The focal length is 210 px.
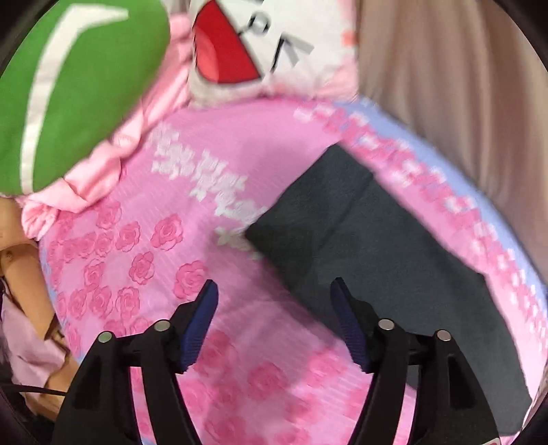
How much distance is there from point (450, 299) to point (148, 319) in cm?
29.1

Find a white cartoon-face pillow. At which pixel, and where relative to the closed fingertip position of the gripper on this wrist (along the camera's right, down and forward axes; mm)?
(260, 48), offset (-22, -319, 110)

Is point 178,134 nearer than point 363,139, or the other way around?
point 178,134

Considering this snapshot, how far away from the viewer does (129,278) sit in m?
0.157

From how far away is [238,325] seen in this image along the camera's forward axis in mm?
155

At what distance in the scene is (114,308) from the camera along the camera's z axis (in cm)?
14.0

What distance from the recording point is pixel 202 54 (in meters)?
0.247

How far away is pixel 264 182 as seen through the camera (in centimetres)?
23.4

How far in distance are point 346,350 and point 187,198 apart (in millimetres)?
214

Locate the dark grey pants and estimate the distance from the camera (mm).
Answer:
(370, 246), 175 mm

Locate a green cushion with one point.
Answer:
[79,89]

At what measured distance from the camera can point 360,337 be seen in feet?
0.233

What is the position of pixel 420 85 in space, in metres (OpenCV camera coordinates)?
(0.291, -0.289, 0.271)

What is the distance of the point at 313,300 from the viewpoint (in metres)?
0.160

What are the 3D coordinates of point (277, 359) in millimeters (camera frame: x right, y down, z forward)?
(2, 102, 145)

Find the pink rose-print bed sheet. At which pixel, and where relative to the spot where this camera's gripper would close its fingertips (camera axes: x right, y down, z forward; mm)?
(192, 212), offset (-83, -52, 71)

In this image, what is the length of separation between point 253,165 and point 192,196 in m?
0.082

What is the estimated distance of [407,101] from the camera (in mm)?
328

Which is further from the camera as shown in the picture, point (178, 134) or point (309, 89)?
point (309, 89)

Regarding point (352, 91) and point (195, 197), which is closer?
point (195, 197)

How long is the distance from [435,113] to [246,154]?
396mm
